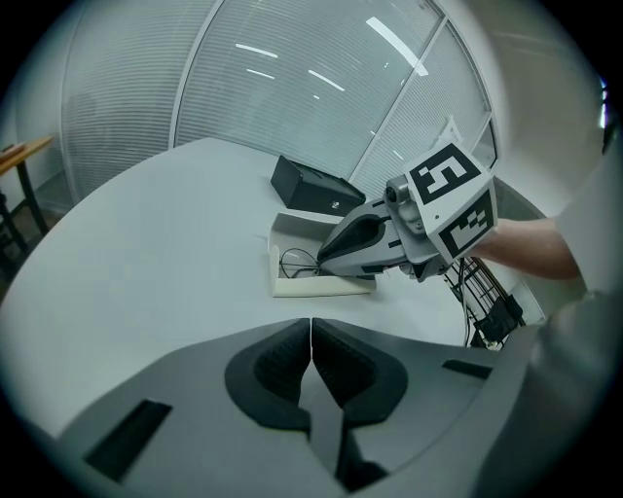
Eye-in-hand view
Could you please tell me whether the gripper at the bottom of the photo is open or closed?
The gripper appears to be closed, with its fingertips touching.
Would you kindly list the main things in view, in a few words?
Two grippers, glasses, open pale box, black box, white table, person's arm, glass partition.
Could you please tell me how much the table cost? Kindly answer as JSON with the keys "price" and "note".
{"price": null, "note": "I'm sorry, but the price of the table can't be told from the photo."}
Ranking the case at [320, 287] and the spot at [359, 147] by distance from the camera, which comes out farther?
The spot at [359, 147] is the farther one.
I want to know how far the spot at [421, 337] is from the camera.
It's roughly 20.5 cm from the lens.
